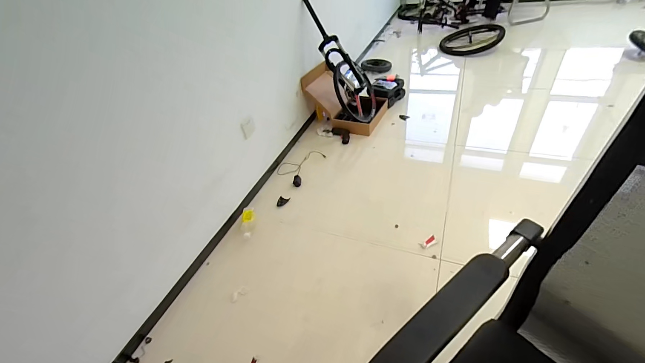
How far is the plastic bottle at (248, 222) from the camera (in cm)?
138.8
